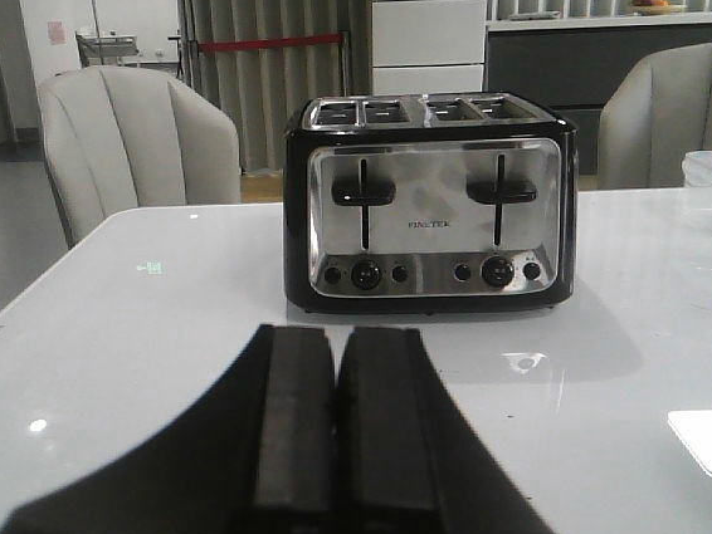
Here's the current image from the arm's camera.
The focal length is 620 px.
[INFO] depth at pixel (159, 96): 61.9 inches.
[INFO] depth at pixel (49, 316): 23.6 inches.
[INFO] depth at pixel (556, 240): 21.6 inches.
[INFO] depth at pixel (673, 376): 18.9 inches.
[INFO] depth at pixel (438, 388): 3.9 inches.
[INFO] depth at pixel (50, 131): 54.0 inches.
